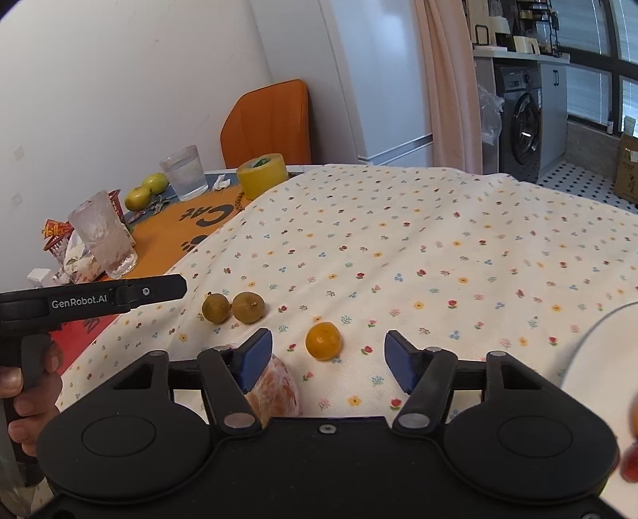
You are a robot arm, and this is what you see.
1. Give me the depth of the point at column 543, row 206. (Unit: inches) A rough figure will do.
11 in or so.
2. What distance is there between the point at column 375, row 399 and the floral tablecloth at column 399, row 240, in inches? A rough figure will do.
That's roughly 6 in.
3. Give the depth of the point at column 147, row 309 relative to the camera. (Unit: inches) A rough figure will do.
It's about 11 in away.
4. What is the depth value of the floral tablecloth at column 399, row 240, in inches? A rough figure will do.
That's 11 in.
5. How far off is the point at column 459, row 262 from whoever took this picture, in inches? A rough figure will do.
I'd estimate 9 in.
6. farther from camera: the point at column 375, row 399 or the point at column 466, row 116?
The point at column 466, row 116, I'd say.
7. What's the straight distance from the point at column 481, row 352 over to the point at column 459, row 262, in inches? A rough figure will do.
Straight line: 4 in.
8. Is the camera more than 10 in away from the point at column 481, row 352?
No.
